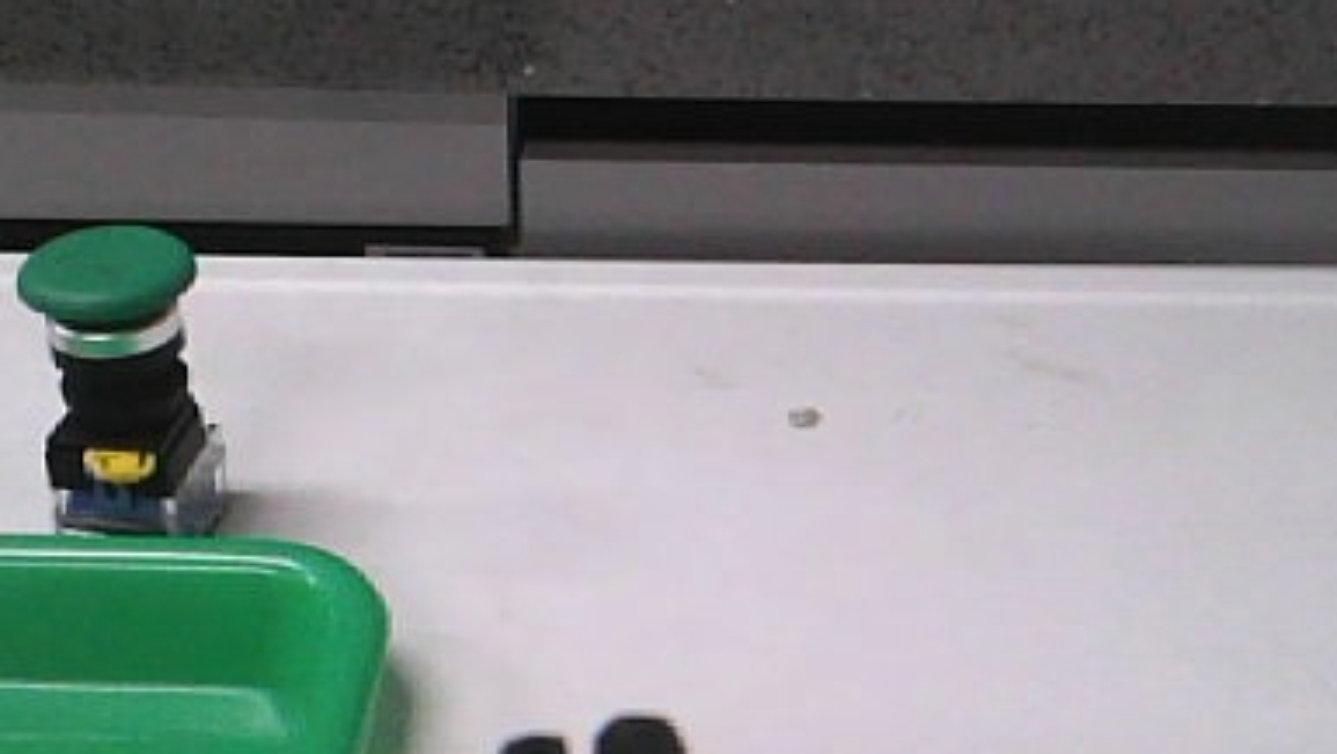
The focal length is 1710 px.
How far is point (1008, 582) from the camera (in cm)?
40.5
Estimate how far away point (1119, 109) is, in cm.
52.1
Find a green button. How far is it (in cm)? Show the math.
Position in the image: (92, 276)
Edge pixels: (19, 276), (192, 276)
Size in the image = 192 − 19 = 173 px
True size ≈ 3.7 cm
Distance = focal length × true size ÷ size in the image = 1710 × 3.7 ÷ 173 = 36.6 cm
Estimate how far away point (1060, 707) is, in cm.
36.8
